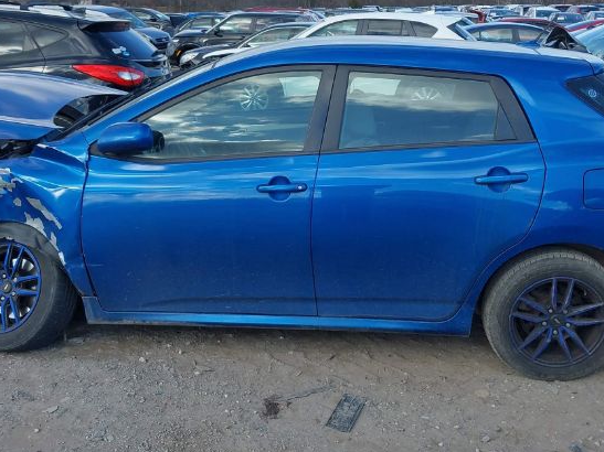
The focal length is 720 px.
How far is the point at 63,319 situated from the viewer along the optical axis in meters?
3.94

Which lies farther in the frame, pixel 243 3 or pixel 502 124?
pixel 243 3

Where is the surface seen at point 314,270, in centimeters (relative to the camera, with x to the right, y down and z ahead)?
(6, 22, 361)

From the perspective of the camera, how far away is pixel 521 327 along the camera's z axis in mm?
3719

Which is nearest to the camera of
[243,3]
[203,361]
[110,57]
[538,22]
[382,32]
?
[203,361]

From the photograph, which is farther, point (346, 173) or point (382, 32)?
point (382, 32)

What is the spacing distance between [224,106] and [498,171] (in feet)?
4.61

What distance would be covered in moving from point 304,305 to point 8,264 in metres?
1.64

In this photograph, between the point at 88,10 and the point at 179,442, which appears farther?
the point at 88,10

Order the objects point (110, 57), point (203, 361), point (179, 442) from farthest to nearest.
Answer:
point (110, 57), point (203, 361), point (179, 442)

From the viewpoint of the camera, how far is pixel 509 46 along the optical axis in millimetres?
3952

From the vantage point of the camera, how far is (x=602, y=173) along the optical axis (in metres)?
3.42

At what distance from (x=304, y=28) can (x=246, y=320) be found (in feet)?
36.1

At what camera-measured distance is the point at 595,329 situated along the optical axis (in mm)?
3643

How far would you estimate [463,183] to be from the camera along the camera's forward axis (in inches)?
135

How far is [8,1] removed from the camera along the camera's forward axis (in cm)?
848

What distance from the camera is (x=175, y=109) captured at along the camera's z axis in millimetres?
3725

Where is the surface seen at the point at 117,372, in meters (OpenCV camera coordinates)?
(-0.96, 0.76, 3.83)

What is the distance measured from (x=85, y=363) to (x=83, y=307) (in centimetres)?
39

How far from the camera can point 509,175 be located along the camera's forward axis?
342 centimetres

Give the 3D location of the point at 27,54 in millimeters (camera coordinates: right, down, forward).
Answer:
(-2875, -1795, 7484)

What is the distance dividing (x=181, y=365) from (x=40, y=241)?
990 mm

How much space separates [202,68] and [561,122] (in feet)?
6.16
